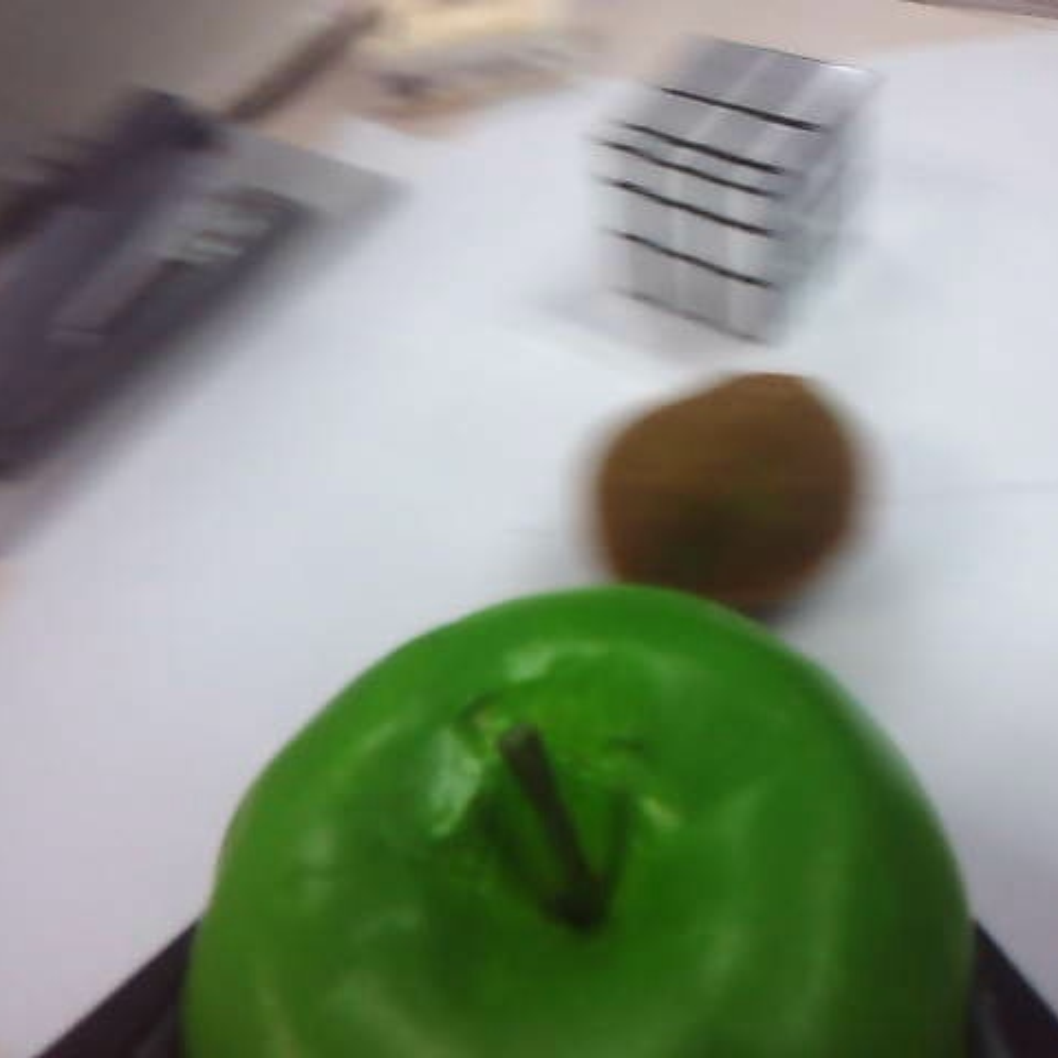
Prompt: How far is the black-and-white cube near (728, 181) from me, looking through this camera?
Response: around 27.0 cm

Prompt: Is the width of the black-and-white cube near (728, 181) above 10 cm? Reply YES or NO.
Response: NO

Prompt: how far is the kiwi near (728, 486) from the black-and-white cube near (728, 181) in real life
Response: around 9.5 cm

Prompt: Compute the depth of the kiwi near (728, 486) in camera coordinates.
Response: around 22.5 cm

